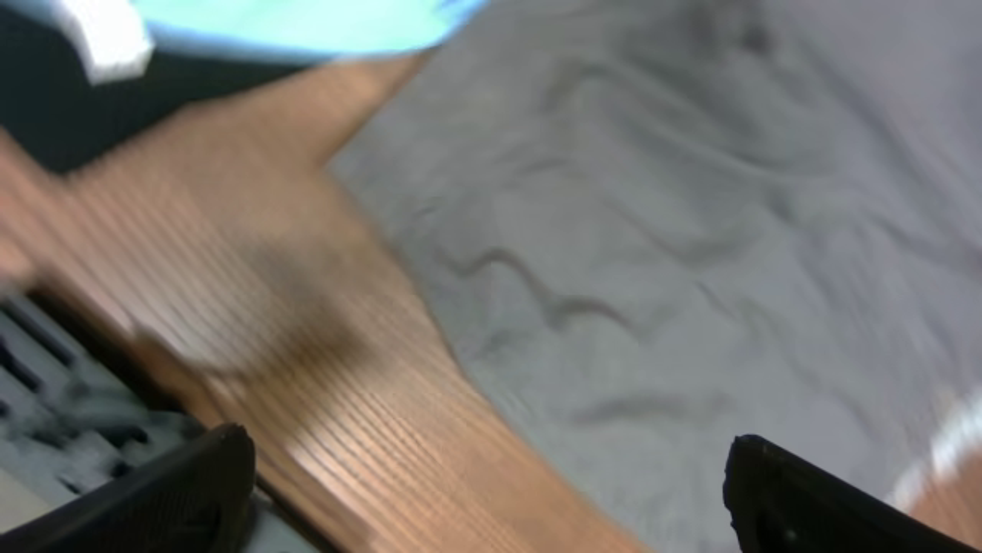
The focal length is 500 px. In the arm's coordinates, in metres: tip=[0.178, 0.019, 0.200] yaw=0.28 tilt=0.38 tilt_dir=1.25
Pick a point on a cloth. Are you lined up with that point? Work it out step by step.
Cloth: at (663, 178)
Where the gripper would land: (413, 284)
Gap right in the image ~ 0.159 m
Gap up in the image ~ 0.066 m
Image right, in the arm's axes = (cos(yaw), sin(yaw)) = (cos(0.28), sin(0.28)) = (0.961, 0.276)
Image up, in the arm's axes = (-sin(yaw), cos(yaw)) = (-0.276, 0.961)
Move = gap right * image right + gap up * image up = 0.159 * (0.961, 0.276) + 0.066 * (-0.276, 0.961) = (0.135, 0.107) m
Goal = tip + move = (0.178, 0.019) + (0.135, 0.107) = (0.313, 0.126) m
Distance to move = sqrt(0.135**2 + 0.107**2) = 0.172 m
Lined up (within 0.02 m)? 0.172 >= 0.02, so no
